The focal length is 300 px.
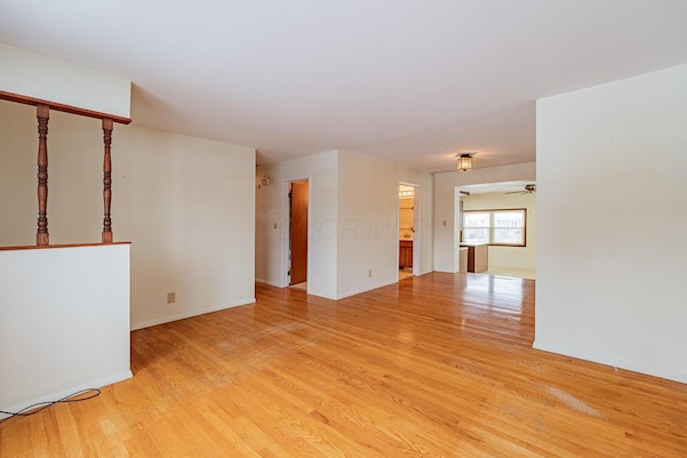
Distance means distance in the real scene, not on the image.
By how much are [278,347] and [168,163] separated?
8.58ft

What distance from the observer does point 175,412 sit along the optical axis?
194 cm

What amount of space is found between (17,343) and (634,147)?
15.5 ft

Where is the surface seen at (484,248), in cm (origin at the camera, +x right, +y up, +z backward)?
(417, -57, -871)

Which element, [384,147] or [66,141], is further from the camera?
[384,147]

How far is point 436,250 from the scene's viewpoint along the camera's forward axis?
7.19 m

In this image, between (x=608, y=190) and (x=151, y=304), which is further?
(x=151, y=304)

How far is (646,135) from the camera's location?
233cm

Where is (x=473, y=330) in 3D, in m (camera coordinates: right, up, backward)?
(1.47, -1.15, -3.33)

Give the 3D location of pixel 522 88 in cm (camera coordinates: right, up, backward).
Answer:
(154, 121, -251)

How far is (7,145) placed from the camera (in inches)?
100

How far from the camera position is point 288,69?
2.23 metres

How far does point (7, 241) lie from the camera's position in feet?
8.39

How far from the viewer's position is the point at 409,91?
259 centimetres

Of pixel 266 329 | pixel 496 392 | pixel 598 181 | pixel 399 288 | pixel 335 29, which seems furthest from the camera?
pixel 399 288

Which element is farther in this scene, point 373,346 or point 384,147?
point 384,147

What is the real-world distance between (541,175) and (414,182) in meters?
3.70

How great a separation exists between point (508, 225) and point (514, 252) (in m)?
0.90

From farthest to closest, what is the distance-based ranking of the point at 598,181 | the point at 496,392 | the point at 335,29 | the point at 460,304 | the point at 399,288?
the point at 399,288 > the point at 460,304 > the point at 598,181 > the point at 496,392 > the point at 335,29

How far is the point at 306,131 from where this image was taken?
3727 mm

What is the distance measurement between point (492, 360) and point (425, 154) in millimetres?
3427

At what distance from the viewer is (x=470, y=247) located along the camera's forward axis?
8.02 meters

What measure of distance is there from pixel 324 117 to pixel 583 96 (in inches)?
95.0
